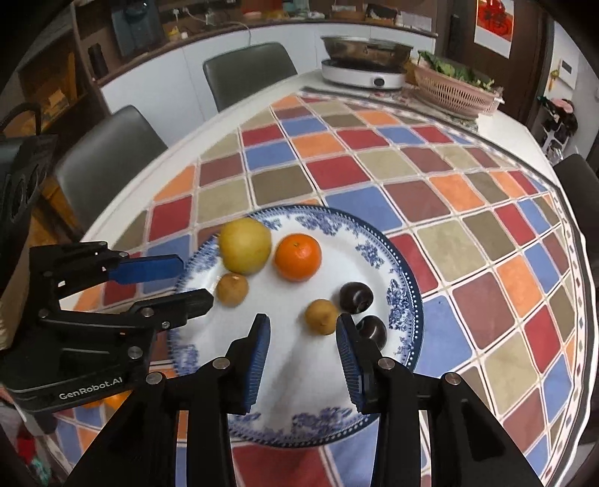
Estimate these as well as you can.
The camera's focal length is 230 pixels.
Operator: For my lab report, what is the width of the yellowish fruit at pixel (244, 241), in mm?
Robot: I'd estimate 44 mm.
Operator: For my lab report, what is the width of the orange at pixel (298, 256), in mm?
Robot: I'd estimate 39 mm.
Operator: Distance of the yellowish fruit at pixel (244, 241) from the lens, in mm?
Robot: Its depth is about 179 mm.
